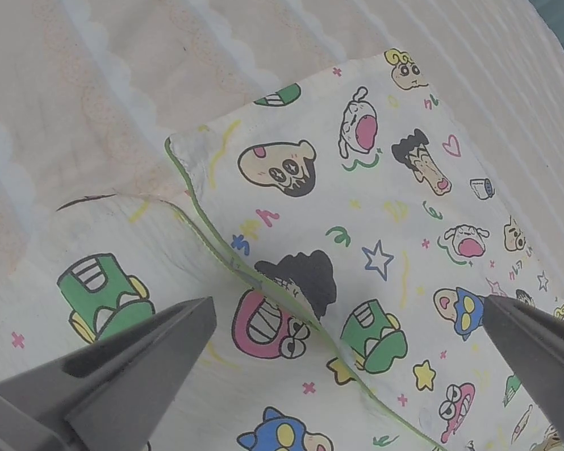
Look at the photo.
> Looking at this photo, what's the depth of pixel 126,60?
about 6.1 in
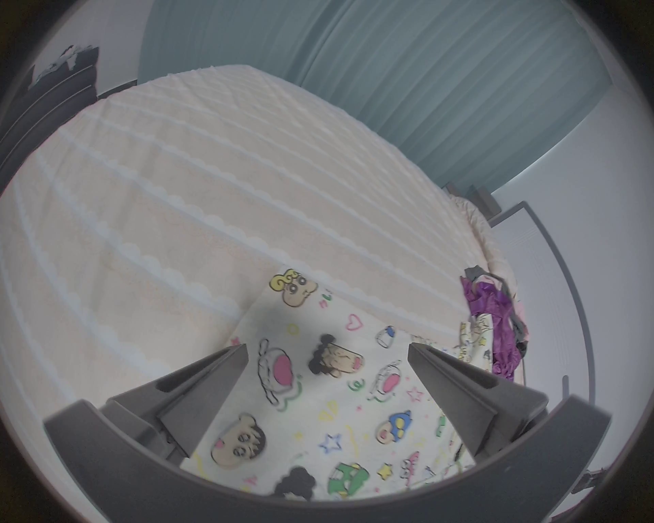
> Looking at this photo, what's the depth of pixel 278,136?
about 13.1 in
